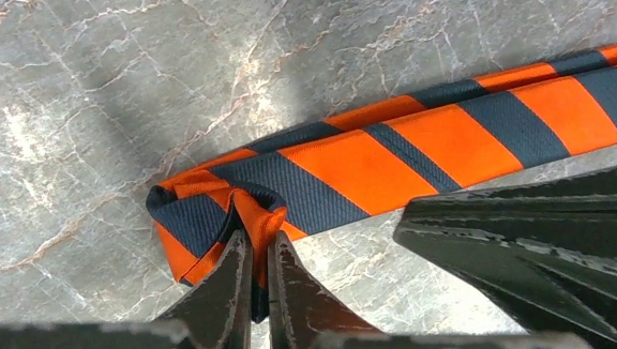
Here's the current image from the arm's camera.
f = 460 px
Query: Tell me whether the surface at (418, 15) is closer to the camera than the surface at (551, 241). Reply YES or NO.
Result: NO
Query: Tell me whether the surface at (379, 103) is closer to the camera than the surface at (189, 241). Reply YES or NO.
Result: NO
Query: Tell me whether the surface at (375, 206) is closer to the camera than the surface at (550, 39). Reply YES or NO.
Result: YES
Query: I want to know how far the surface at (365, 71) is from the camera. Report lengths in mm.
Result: 173
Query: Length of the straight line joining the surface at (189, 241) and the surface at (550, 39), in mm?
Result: 167
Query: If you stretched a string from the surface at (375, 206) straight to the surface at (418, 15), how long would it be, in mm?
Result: 72
